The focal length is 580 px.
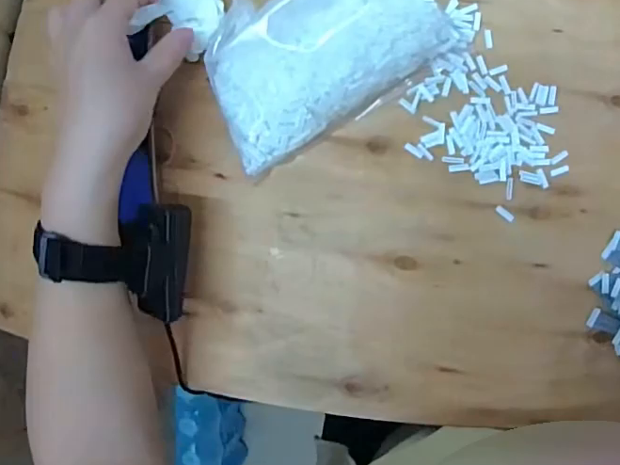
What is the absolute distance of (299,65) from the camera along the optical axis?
13.57 inches

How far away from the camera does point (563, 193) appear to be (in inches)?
14.24

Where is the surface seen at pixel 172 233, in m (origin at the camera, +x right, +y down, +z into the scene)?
(-0.082, 0.003, 0.341)

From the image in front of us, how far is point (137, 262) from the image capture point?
1.107 feet

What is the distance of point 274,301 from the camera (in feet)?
1.309

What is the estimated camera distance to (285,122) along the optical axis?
0.358m

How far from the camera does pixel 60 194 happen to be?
0.980 ft

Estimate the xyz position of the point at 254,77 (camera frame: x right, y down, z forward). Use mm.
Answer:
(-36, -95, 353)

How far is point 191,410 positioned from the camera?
914mm

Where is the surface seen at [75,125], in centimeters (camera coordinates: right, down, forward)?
(-13.0, -5.2, 29.5)

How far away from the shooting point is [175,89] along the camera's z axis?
0.402 m

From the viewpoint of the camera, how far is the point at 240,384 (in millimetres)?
405
